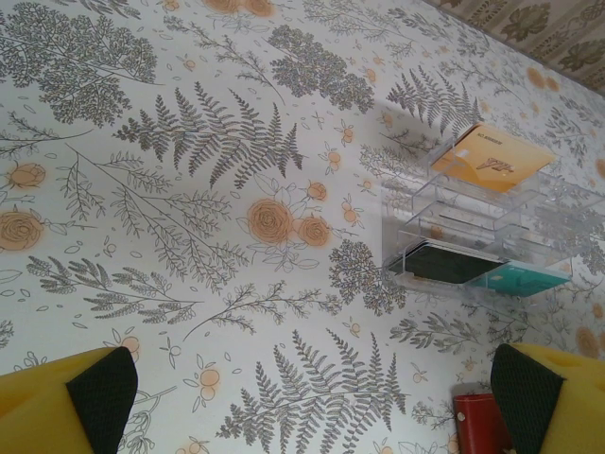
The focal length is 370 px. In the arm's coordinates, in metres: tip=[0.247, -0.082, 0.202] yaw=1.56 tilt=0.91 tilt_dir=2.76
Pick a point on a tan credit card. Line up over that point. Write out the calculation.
Tan credit card: at (494, 160)
Spot straight below the gripper: (196, 369)
Offset right in the image ≈ 0.208 m
Offset up in the image ≈ 0.158 m
Image right, in the arm's axes = (cos(yaw), sin(yaw)) = (cos(1.56), sin(1.56)) = (0.011, 1.000)
Image up, in the arm's axes = (-sin(yaw), cos(yaw)) = (-1.000, 0.011)
Move = offset right × image right + offset up × image up = 0.208 × (0.011, 1.000) + 0.158 × (-1.000, 0.011) = (-0.156, 0.210) m
Target = tip + move = (0.247, -0.082) + (-0.156, 0.210) = (0.091, 0.128) m
Length of the move = √((-0.156)² + 0.210²) = 0.262 m
Already lined up (within 0.02 m)? 0.262 ≥ 0.02, so no
